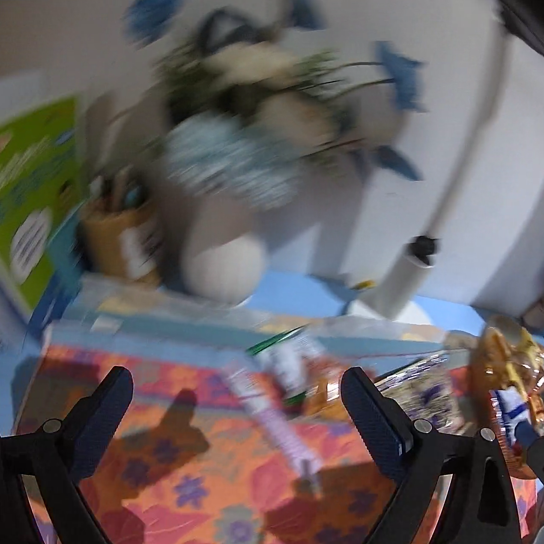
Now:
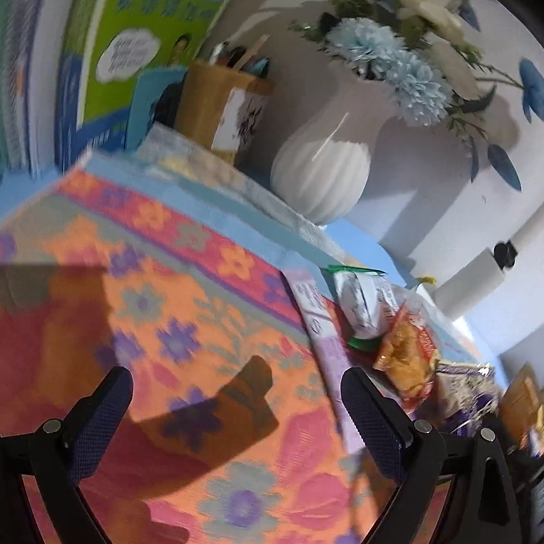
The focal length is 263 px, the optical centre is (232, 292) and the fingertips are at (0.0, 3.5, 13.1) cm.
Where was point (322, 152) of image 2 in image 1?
[211, 261]
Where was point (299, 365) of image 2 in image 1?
[249, 435]
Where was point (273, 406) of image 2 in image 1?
[238, 468]
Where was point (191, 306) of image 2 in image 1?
[165, 425]
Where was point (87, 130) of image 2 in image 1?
[38, 313]
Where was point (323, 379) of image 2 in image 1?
[268, 439]
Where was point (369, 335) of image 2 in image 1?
[297, 392]
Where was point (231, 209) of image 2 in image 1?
[165, 333]
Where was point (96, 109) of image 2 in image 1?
[34, 296]
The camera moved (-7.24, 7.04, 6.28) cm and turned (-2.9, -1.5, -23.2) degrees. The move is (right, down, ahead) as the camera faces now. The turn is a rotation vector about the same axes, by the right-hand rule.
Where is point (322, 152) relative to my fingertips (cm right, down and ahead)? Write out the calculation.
Same point in image 1: (211, 261)
Lens distortion: too large to triangulate
Depth by eye ≈ 18.8 cm
Right of the camera ≈ 7.6 cm
Down from the camera ≈ -11.8 cm
Offset = (right, down, depth) - fingertips = (7.6, -11.8, 18.8) - (0.0, 3.5, 13.1) = (7.6, -15.3, 5.7) cm
Would closing now pinch that exact spot? no
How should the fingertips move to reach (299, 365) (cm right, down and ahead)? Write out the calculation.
Same point in image 1: (249, 435)
Lens distortion: too large to triangulate
Depth by eye ≈ 15.8 cm
Right of the camera ≈ 4.2 cm
Down from the camera ≈ 4.6 cm
Offset = (right, down, depth) - fingertips = (4.2, 4.6, 15.8) - (0.0, 3.5, 13.1) = (4.2, 1.1, 2.7) cm
Would closing now pinch that exact spot? no
